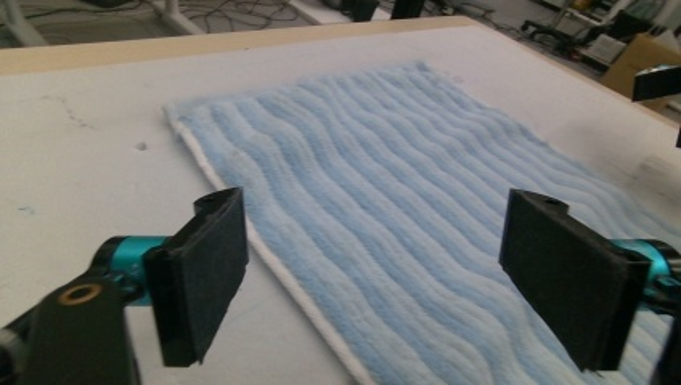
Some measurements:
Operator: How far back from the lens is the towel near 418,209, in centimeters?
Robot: That's 20.7 cm.
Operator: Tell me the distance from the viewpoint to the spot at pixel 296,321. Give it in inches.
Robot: I'd estimate 5.6 in.
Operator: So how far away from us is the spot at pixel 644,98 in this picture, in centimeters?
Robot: Roughly 28.2 cm.
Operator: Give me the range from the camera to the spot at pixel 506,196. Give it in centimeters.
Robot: It's about 23.6 cm away.
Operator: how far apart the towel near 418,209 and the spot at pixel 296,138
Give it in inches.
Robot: Around 3.5 in, point to point.
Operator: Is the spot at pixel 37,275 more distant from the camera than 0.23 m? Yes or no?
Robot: no
